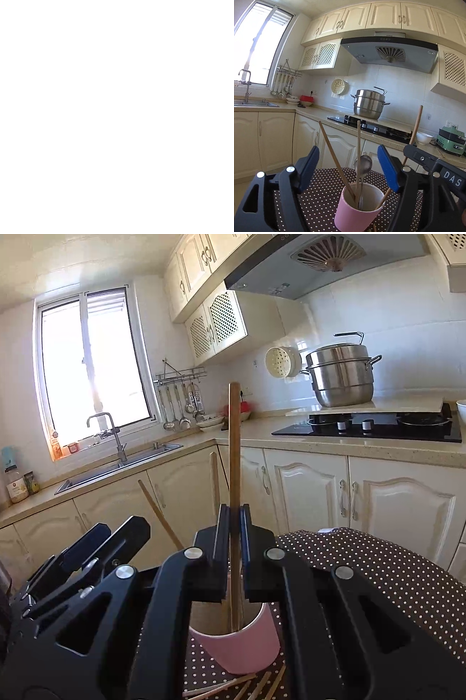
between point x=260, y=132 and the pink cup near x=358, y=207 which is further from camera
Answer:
Point x=260, y=132.
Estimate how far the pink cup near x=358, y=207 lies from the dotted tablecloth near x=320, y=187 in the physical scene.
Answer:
Roughly 16.5 cm.
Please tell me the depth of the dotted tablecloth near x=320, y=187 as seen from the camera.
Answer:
Roughly 28.2 cm.
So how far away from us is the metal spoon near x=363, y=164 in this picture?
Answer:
Roughly 20.2 cm.
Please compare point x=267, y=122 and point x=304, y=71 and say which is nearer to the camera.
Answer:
Point x=267, y=122.
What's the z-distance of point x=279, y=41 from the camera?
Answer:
Roughly 114.1 cm.
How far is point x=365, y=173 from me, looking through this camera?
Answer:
Roughly 19.3 cm.
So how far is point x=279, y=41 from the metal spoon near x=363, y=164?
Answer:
Roughly 192.3 cm.
